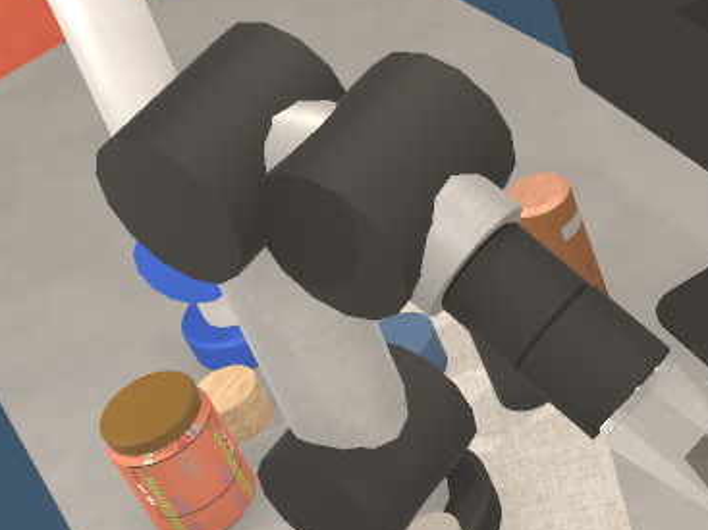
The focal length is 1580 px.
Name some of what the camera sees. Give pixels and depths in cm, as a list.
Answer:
- jar (178, 457): 117.7 cm
- cylinder (238, 401): 129.1 cm

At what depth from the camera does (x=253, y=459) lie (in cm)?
128.7

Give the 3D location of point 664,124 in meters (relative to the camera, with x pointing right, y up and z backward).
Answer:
(0.243, 0.110, -1.233)

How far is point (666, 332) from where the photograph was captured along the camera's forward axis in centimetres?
122.1

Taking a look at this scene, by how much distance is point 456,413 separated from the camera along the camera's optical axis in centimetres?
108.1

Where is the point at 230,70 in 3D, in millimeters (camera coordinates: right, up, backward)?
(-71, 111, -911)

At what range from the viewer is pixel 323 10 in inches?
74.52

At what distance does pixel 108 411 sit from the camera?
1211 mm

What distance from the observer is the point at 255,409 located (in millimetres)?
1302

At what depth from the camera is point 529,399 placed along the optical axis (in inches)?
47.21

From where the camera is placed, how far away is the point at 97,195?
5.709 feet
